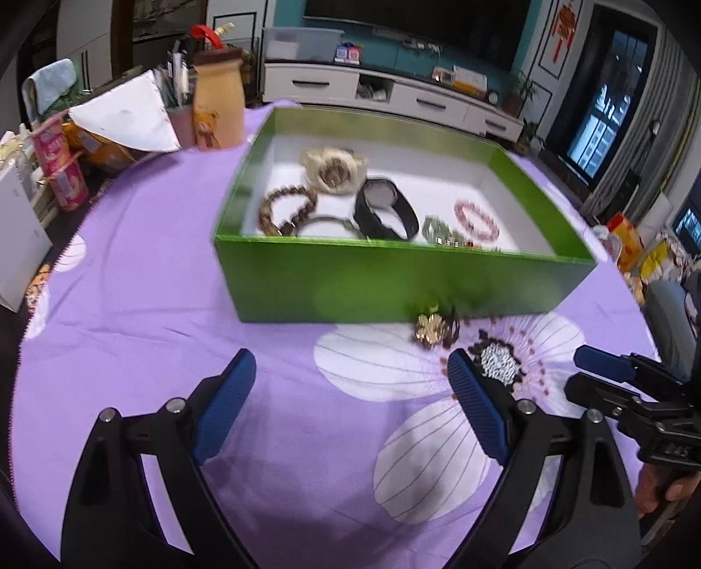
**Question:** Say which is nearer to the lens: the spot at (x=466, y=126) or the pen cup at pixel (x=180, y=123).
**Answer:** The pen cup at pixel (x=180, y=123), I think.

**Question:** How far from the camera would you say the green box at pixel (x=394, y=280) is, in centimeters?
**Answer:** Estimated at 14.2 cm.

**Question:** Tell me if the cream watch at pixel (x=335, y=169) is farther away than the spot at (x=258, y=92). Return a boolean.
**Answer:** false

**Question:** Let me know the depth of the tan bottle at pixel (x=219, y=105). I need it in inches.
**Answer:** The camera is 9.9 in from the tan bottle at pixel (x=219, y=105).

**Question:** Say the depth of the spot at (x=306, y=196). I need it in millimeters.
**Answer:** 252 mm from the camera.

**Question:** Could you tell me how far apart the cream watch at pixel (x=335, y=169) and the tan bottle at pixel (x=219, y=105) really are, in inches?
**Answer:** 7.2 in

